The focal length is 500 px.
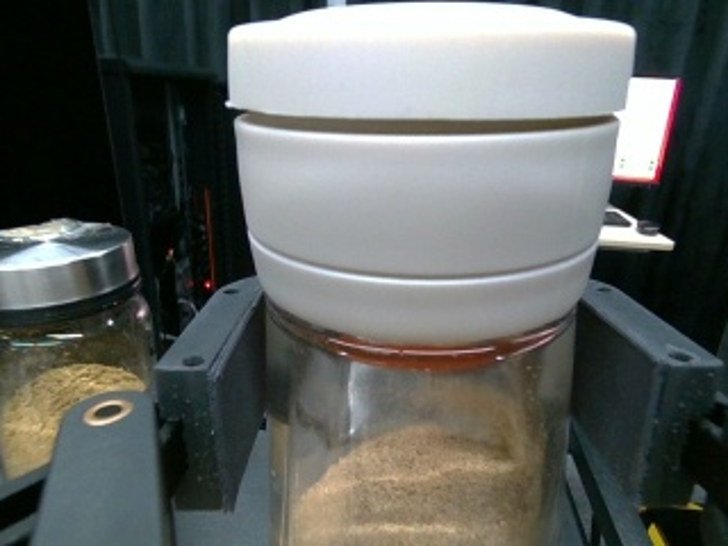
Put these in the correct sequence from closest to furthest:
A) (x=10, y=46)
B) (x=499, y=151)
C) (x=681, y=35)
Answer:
(x=499, y=151) → (x=10, y=46) → (x=681, y=35)

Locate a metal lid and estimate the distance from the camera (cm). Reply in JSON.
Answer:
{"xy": [46, 274], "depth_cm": 19.8}

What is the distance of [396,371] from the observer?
0.233 ft

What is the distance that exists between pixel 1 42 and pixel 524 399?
147.2cm

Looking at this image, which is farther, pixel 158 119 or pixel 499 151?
pixel 158 119

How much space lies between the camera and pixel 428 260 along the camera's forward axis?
2.48 inches

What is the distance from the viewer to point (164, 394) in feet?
0.235

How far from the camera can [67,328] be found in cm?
20.5

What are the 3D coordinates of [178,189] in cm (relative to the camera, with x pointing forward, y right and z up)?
(193.6, -72.3, 32.4)

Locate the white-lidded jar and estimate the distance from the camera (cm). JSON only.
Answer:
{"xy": [426, 283], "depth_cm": 6.4}

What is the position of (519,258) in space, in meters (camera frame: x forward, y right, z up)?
(0.064, 0.020, 0.002)

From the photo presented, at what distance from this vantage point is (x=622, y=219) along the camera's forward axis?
1606 mm

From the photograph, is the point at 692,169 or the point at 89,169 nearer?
the point at 89,169

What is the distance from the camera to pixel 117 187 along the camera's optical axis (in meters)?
1.284

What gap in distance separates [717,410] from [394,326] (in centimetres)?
5.1

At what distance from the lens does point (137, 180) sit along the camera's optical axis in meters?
1.403

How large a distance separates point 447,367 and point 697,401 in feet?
0.122

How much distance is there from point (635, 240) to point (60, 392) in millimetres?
1539

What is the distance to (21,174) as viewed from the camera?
1.254m
